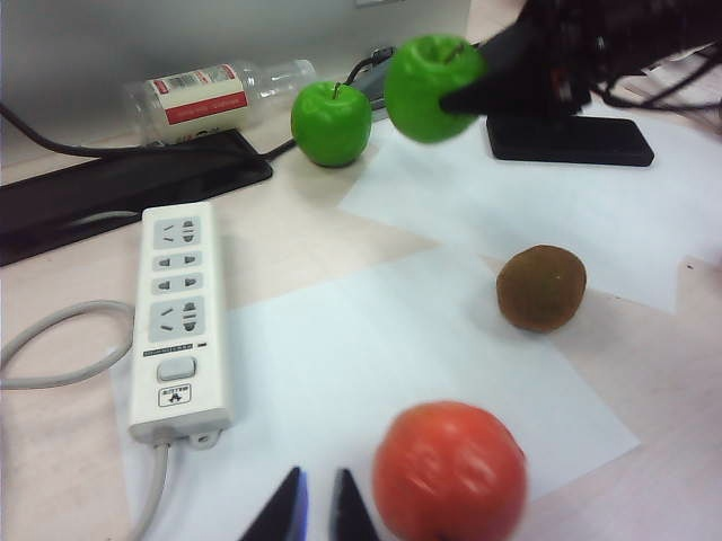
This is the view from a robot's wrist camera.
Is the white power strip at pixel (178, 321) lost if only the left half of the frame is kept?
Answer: no
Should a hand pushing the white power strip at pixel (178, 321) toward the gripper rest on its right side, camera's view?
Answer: no
